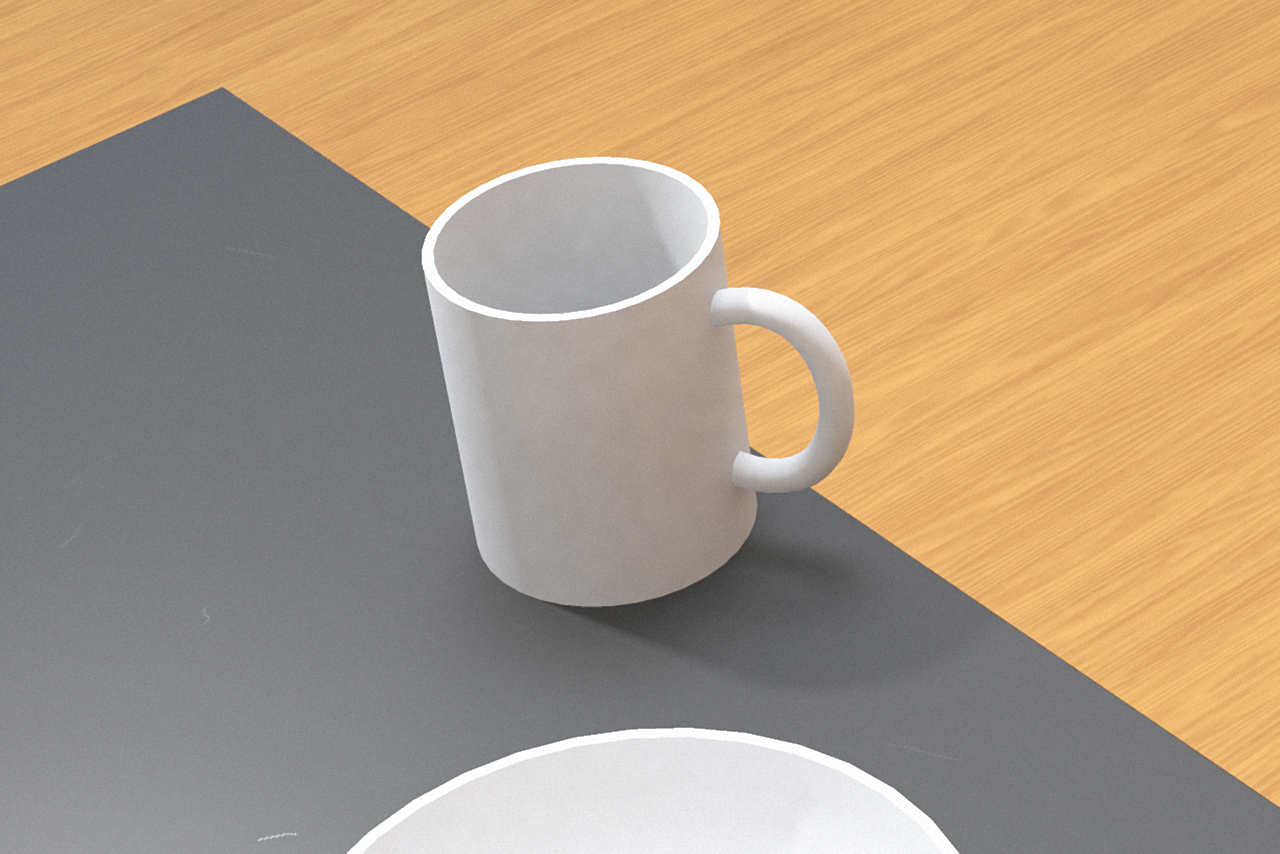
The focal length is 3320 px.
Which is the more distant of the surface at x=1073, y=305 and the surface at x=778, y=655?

the surface at x=1073, y=305

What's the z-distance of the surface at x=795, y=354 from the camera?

224 cm

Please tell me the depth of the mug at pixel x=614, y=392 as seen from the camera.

89 cm

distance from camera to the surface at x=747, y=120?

250 cm

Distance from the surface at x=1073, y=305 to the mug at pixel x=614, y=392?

139 cm

